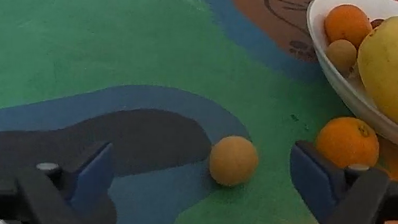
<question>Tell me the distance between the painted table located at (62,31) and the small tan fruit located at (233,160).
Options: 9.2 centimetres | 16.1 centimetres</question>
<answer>16.1 centimetres</answer>
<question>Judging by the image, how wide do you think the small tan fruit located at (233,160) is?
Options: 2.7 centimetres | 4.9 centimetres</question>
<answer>2.7 centimetres</answer>
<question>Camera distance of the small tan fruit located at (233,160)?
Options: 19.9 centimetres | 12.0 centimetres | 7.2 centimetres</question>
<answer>19.9 centimetres</answer>
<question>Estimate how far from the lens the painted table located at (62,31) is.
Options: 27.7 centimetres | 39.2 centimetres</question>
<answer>27.7 centimetres</answer>
